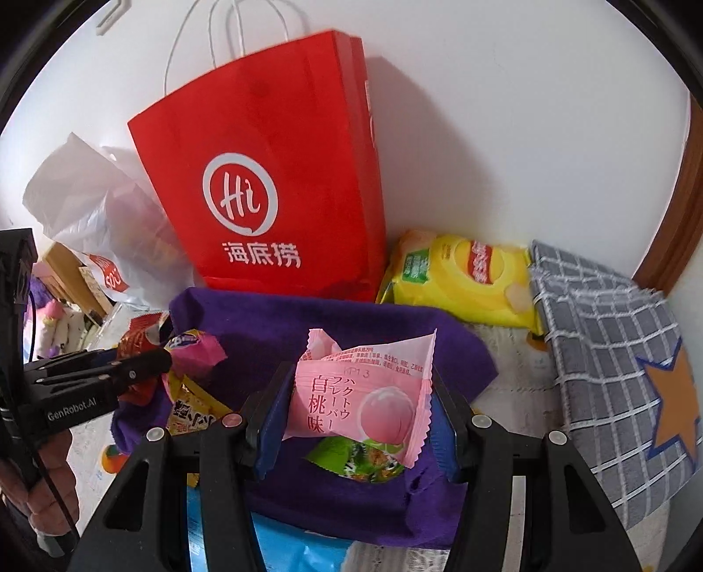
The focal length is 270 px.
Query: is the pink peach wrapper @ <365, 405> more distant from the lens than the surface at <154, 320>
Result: No.
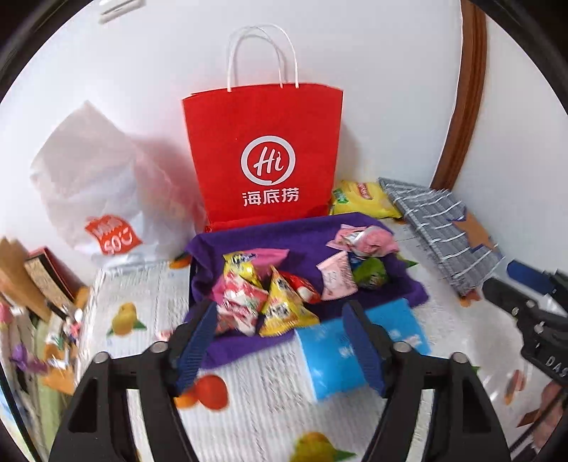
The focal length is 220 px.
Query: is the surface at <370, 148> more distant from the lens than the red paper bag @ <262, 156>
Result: Yes.
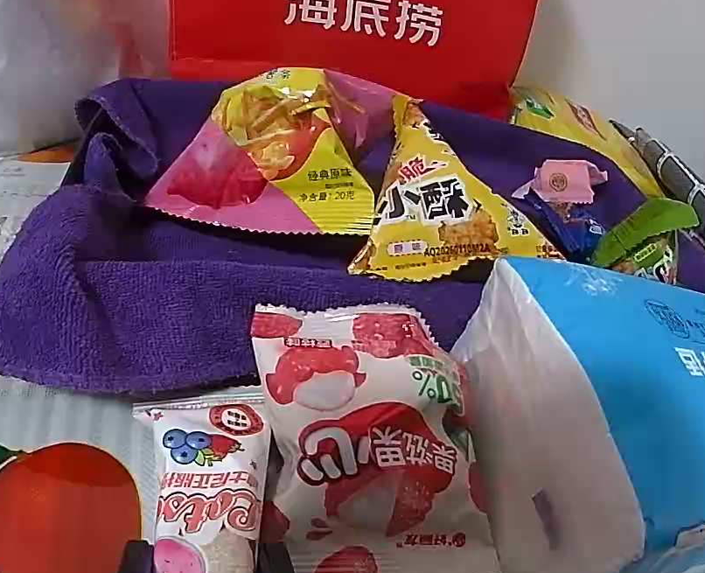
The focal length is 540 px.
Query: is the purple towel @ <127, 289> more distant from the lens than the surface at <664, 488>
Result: Yes.
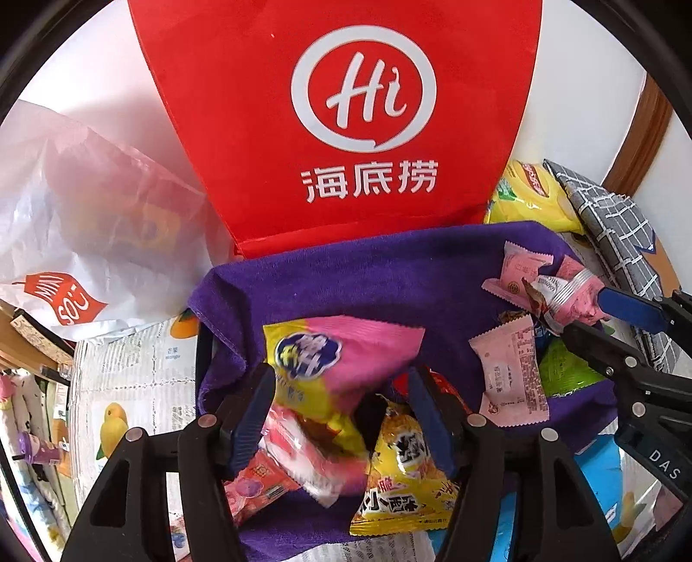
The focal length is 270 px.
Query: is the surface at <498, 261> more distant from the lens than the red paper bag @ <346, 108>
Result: Yes.
